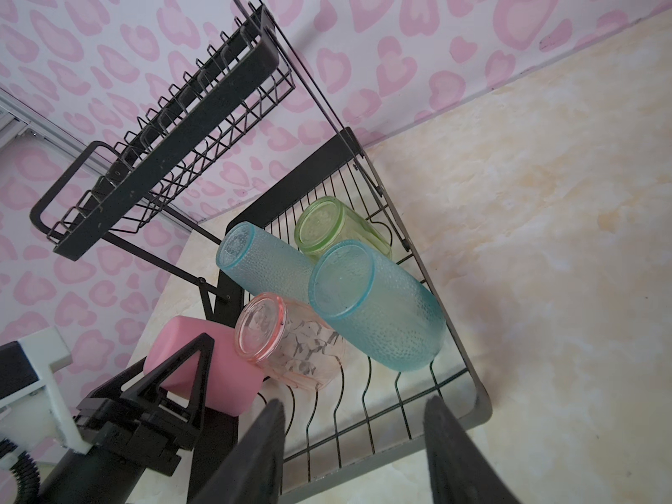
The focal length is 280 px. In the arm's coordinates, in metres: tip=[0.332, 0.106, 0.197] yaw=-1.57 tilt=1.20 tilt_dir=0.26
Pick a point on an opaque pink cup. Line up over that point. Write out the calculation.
Opaque pink cup: at (234, 376)
Where the gripper would land: (485, 456)
Error right in the picture ≈ -0.213 m
Error up in the picture ≈ 0.065 m
Picture right, in the arm's axes = (cos(yaw), sin(yaw)) = (cos(-1.57), sin(-1.57)) = (0.001, -1.000)
Picture up, in the arm's axes = (-sin(yaw), cos(yaw)) = (1.000, 0.001)
Move = error right × picture right + error up × picture up = -0.213 × (0.001, -1.000) + 0.065 × (1.000, 0.001) = (0.065, 0.213) m
New position = tip + move = (0.332, 0.106) + (0.065, 0.213) = (0.397, 0.319) m
Length of the move = √(0.065² + 0.213²) = 0.223 m
Lined up before moving (within 0.02 m)? 0.223 ≥ 0.02, so no
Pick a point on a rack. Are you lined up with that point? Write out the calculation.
Rack: at (354, 426)
Where the gripper would land: (485, 456)
Error right in the picture ≈ -0.105 m
Error up in the picture ≈ 0.023 m
Picture right, in the arm's axes = (cos(yaw), sin(yaw)) = (cos(-1.57), sin(-1.57)) = (0.001, -1.000)
Picture up, in the arm's axes = (-sin(yaw), cos(yaw)) = (1.000, 0.001)
Move = error right × picture right + error up × picture up = -0.105 × (0.001, -1.000) + 0.023 × (1.000, 0.001) = (0.023, 0.105) m
New position = tip + move = (0.332, 0.106) + (0.023, 0.105) = (0.355, 0.211) m
Length of the move = √(0.023² + 0.105²) = 0.107 m
Lined up (within 0.02 m)? 0.107 ≥ 0.02, so no
